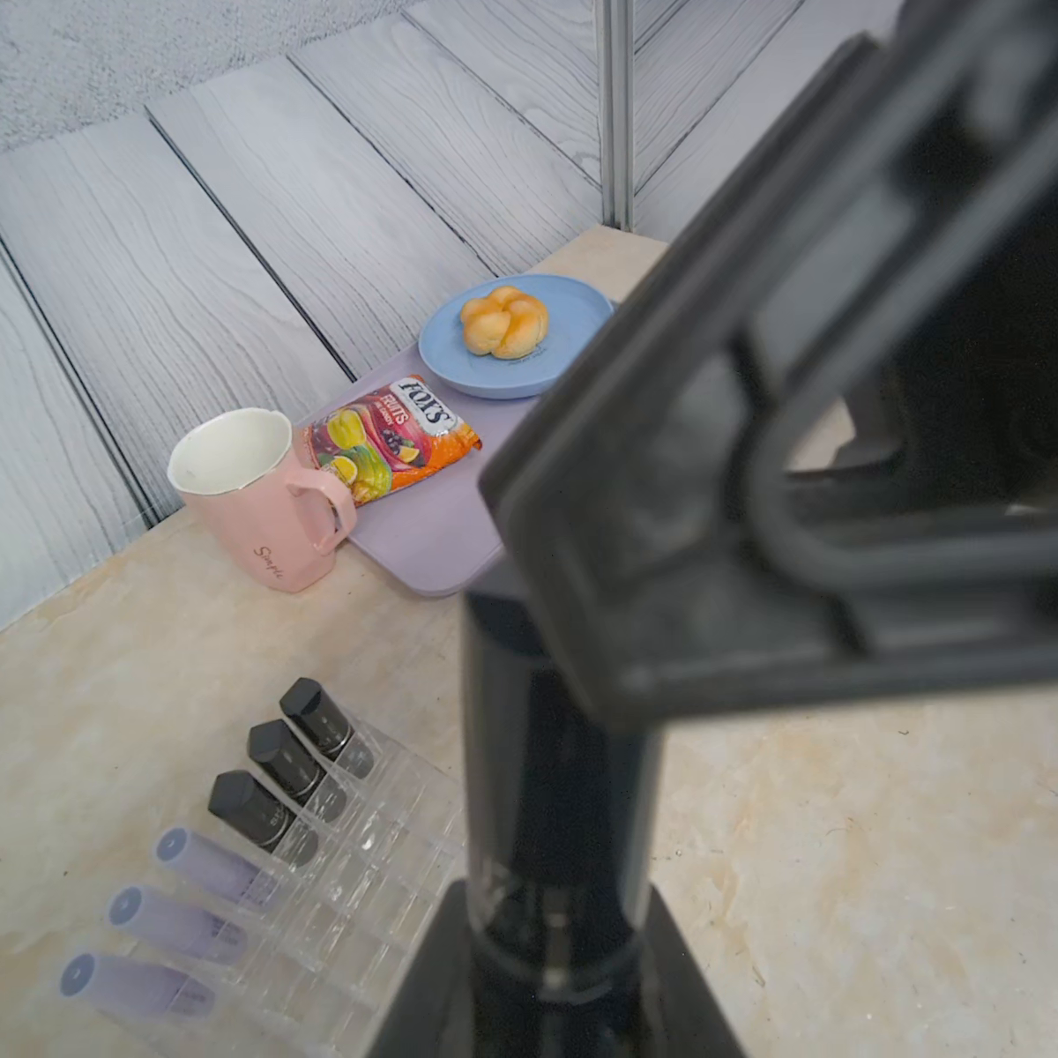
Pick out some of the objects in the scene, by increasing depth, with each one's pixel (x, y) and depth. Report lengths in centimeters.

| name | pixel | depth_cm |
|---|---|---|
| pink mug | [283, 520] | 40.2 |
| colorful candy bag | [398, 435] | 48.5 |
| bread roll | [508, 323] | 56.2 |
| blue plate | [577, 309] | 60.0 |

